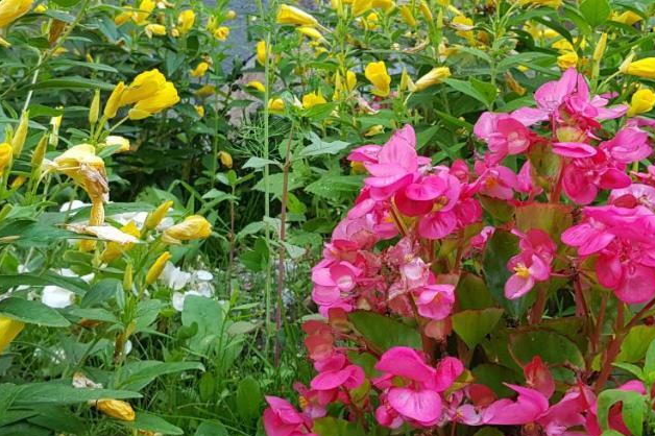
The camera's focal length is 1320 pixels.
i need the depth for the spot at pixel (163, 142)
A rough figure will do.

About 146 centimetres.

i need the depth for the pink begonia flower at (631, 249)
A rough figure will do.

About 71 centimetres.

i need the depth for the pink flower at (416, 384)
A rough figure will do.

About 74 centimetres.

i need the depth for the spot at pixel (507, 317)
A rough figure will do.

About 81 centimetres.

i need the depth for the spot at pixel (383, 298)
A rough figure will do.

About 79 centimetres.

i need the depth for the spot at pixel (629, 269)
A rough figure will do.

About 71 centimetres.

